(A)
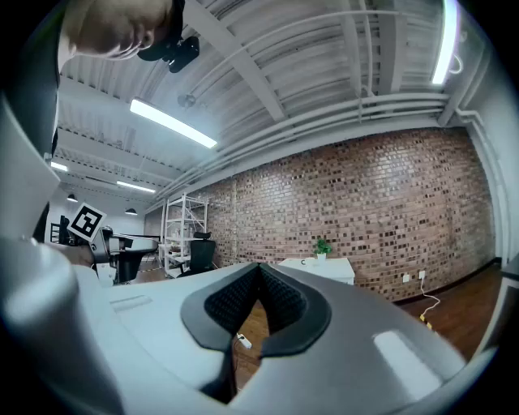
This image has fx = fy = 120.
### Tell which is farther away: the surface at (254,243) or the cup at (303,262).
surface at (254,243)

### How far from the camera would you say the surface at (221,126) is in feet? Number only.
6.3

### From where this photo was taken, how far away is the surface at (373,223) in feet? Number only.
3.8

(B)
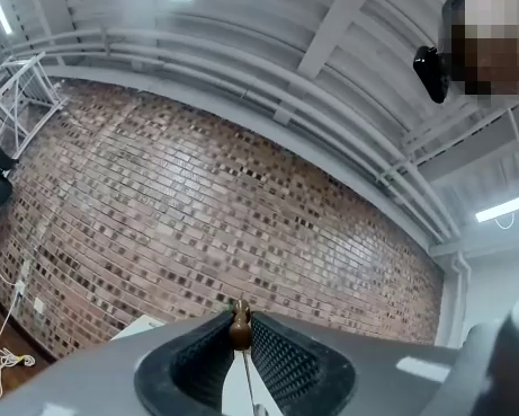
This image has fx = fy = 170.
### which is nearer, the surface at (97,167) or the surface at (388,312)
surface at (97,167)

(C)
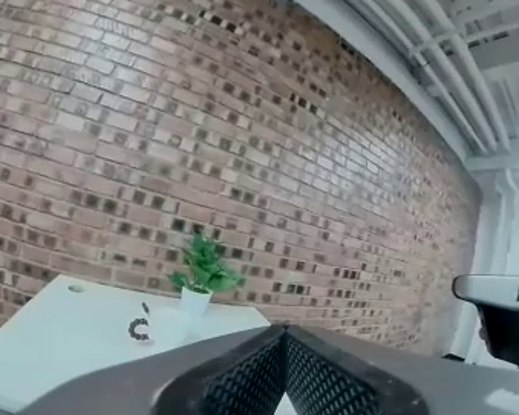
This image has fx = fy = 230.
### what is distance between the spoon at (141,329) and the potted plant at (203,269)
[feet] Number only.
1.0

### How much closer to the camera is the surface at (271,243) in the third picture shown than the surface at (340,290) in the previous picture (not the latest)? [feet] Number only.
0.6

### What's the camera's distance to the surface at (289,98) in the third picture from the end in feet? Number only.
4.7

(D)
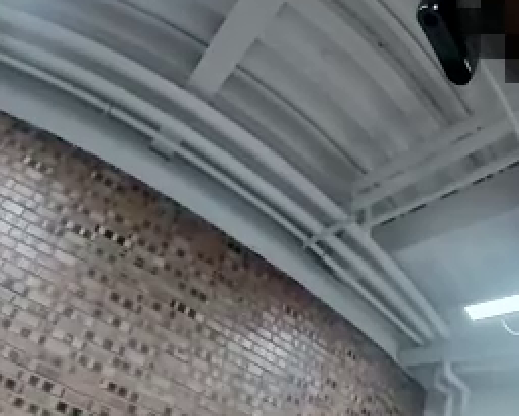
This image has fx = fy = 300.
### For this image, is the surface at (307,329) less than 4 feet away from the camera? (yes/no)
No

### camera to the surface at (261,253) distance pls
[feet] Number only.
7.0

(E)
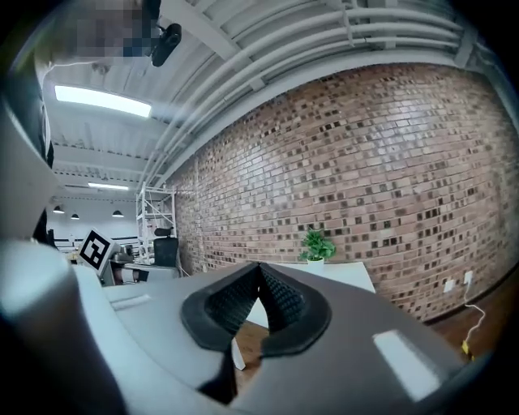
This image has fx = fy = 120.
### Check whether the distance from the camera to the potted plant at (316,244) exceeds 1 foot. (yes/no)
Yes

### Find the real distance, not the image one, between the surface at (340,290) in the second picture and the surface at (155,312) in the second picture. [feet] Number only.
4.4

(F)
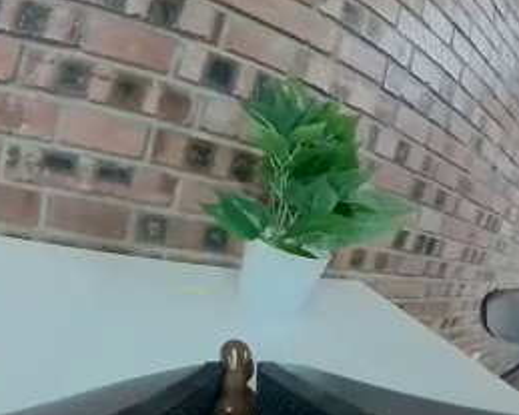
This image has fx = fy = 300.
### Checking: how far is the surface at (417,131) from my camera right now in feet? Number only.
2.0

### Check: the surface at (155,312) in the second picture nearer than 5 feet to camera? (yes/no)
Yes

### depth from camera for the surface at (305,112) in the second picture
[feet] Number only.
4.2

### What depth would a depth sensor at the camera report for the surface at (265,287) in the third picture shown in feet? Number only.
3.4

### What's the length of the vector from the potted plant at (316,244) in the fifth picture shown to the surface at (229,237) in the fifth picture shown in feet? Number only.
3.0

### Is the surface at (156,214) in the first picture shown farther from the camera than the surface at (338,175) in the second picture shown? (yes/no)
Yes

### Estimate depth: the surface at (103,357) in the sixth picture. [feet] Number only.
0.7

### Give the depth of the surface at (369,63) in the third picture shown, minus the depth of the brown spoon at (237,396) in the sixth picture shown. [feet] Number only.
4.0

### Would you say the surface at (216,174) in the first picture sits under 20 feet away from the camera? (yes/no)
Yes

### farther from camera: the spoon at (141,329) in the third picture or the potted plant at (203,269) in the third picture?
potted plant

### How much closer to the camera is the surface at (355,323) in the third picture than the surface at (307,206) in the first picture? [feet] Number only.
1.2

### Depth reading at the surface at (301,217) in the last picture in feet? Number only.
1.1

